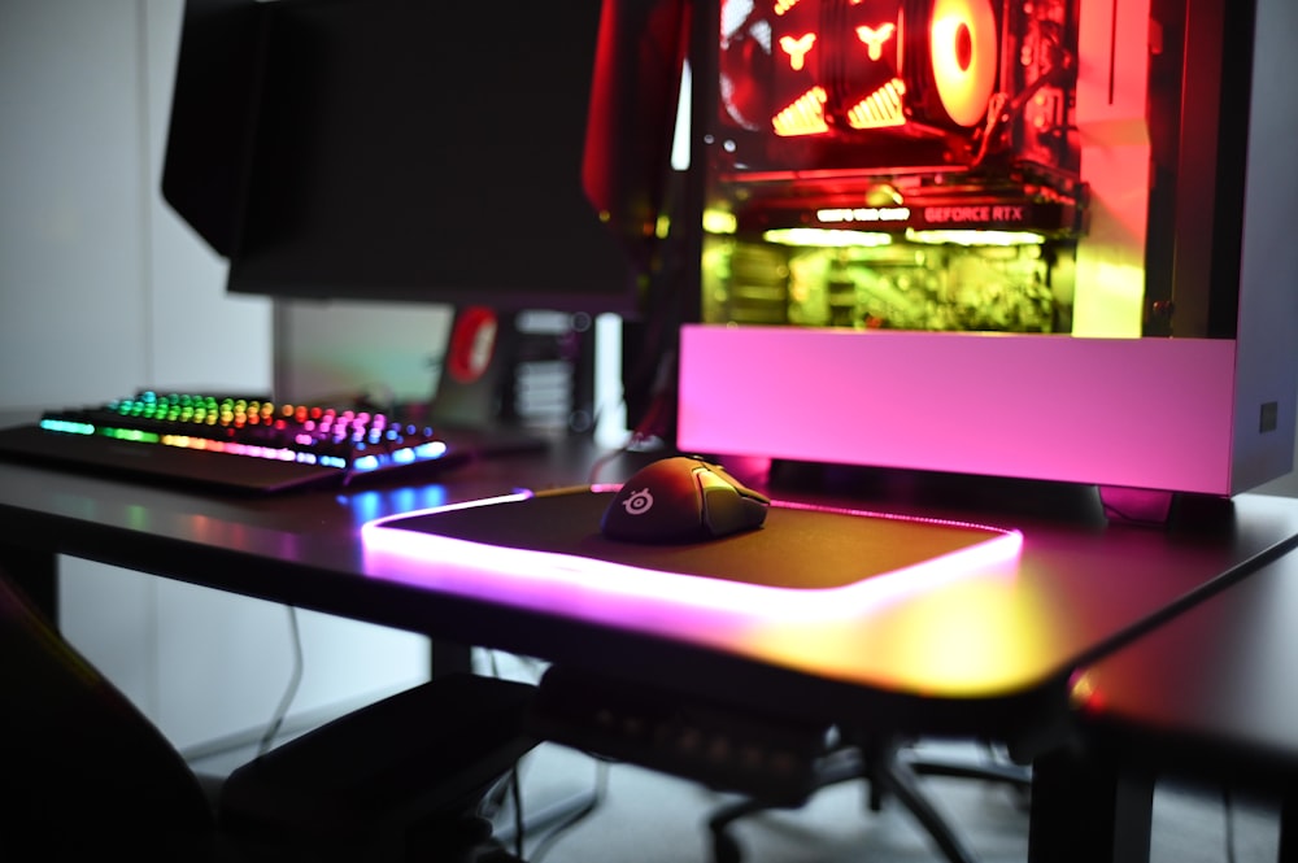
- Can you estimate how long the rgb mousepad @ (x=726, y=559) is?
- 0.393 m
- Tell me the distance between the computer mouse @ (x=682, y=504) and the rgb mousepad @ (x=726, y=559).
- 0.060 m
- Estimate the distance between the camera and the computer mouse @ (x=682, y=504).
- 1.136 m
